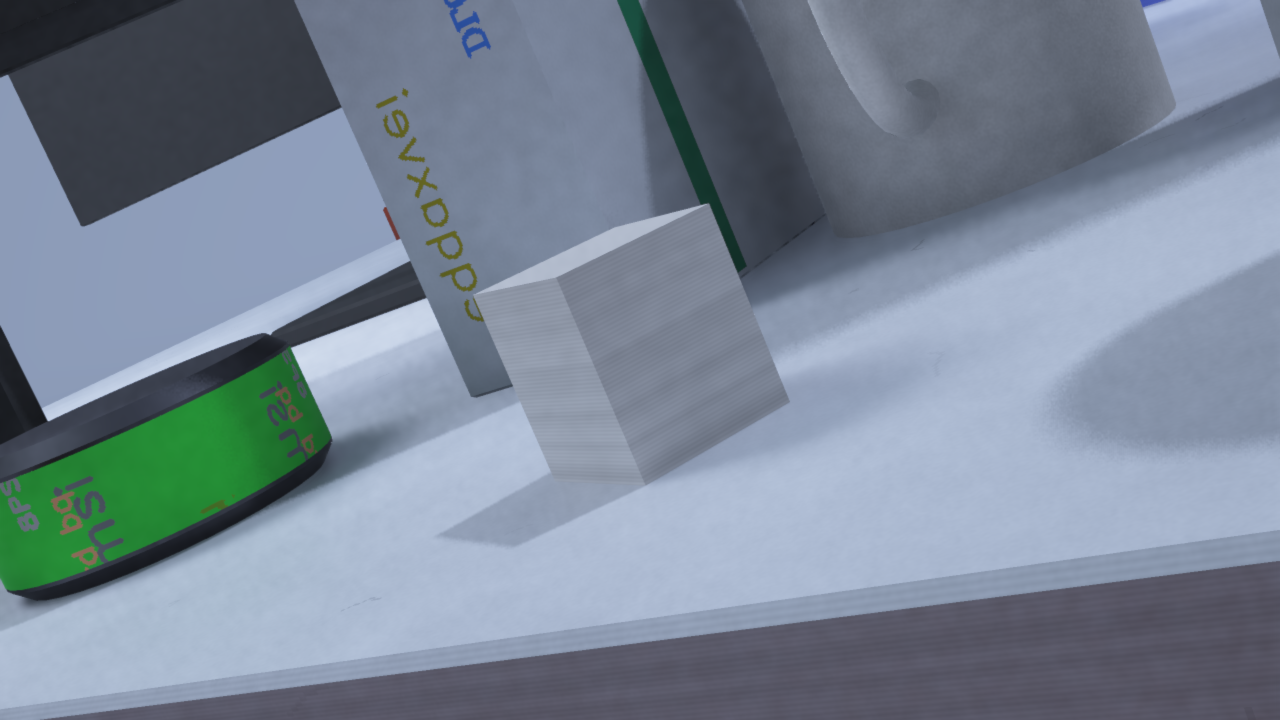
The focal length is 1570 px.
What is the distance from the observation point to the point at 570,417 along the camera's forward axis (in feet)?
0.83

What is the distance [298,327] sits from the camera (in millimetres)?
785

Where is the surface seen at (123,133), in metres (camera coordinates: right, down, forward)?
(-0.295, -0.129, 0.896)

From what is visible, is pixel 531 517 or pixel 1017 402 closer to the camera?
pixel 1017 402

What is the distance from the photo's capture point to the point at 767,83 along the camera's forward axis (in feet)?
1.45

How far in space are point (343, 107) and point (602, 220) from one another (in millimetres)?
73

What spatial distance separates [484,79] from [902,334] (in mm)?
134

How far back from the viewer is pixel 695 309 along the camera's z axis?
24.8 centimetres

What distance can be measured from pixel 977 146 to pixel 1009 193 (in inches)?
0.52

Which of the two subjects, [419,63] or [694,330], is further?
[419,63]

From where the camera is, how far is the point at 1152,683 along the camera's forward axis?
0.485ft

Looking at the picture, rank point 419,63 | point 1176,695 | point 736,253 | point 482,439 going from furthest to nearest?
1. point 736,253
2. point 419,63
3. point 482,439
4. point 1176,695

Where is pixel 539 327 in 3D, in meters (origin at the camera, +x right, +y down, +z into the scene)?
(-0.016, -0.005, 0.248)

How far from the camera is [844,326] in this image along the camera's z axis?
0.968ft

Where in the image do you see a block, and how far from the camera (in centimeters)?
(634, 349), 24.2 centimeters

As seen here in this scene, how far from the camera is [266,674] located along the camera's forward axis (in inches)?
8.96

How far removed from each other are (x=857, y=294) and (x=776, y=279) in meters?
0.06

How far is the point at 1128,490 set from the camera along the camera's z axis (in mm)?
161
